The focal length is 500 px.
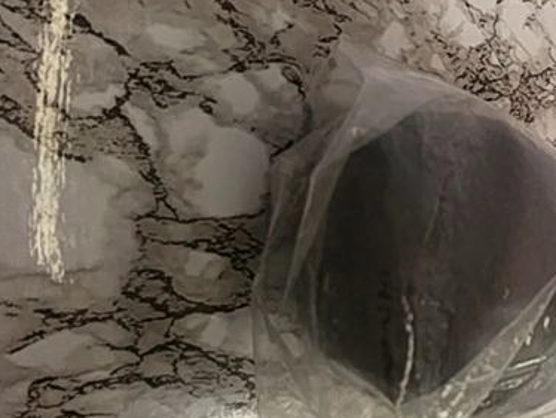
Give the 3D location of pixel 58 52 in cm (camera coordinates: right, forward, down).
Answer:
(-4.3, 8.8, -2.9)

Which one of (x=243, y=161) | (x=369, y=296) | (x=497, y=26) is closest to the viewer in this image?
(x=369, y=296)

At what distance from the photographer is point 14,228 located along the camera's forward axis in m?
0.087

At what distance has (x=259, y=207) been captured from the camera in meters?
0.122

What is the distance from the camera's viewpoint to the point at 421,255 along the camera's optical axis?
75 mm

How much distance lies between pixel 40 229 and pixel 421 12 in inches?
5.11

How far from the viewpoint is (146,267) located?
105 millimetres

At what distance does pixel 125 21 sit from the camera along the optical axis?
3.76 inches

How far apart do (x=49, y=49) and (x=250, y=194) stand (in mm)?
56

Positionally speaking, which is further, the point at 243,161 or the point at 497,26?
the point at 497,26

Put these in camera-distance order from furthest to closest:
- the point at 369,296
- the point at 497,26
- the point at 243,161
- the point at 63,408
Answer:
1. the point at 497,26
2. the point at 243,161
3. the point at 63,408
4. the point at 369,296

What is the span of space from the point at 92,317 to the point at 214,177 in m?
0.041

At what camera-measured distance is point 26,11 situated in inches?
3.27

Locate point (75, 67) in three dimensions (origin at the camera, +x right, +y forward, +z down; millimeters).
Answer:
(-40, 91, -27)

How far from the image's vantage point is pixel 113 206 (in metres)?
0.099

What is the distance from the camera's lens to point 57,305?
0.094 meters

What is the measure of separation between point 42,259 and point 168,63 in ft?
0.157

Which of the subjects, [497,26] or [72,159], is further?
[497,26]

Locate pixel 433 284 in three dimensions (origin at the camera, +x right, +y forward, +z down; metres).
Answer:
(0.023, 0.073, 0.012)

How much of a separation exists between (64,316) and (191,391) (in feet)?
0.121

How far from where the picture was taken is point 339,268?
0.256ft

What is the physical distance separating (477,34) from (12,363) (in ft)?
0.597

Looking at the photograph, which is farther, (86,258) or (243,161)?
(243,161)
